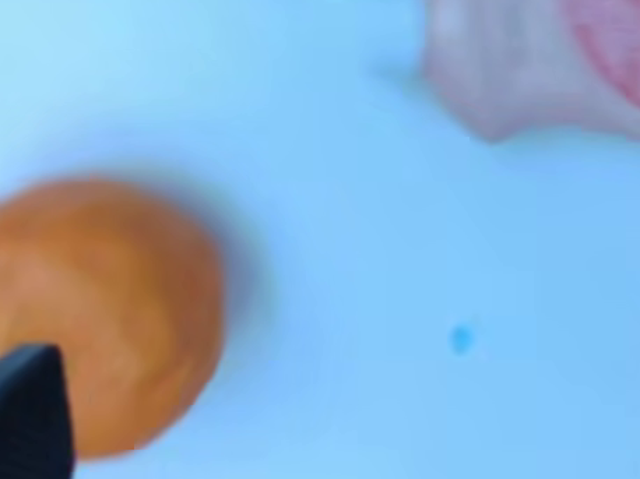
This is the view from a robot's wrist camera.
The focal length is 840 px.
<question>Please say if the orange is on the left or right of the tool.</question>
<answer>left</answer>
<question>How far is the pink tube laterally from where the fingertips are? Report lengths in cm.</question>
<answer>6.2 cm right</answer>
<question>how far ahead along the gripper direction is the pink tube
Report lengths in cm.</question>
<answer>10.6 cm</answer>
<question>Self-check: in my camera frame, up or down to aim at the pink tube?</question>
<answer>up</answer>
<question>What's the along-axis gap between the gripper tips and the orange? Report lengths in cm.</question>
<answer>6.3 cm</answer>
